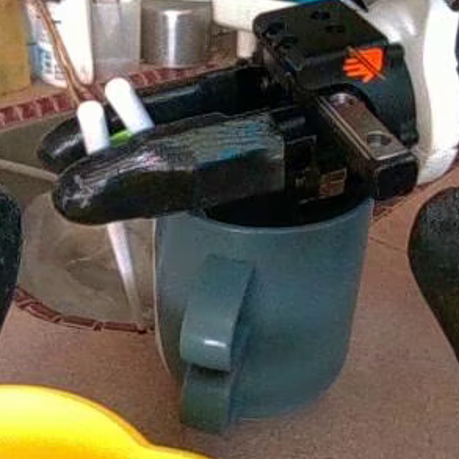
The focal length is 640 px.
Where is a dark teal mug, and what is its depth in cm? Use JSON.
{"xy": [256, 299], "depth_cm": 21.1}
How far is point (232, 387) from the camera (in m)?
0.210
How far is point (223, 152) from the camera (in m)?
0.175
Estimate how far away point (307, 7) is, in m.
0.208
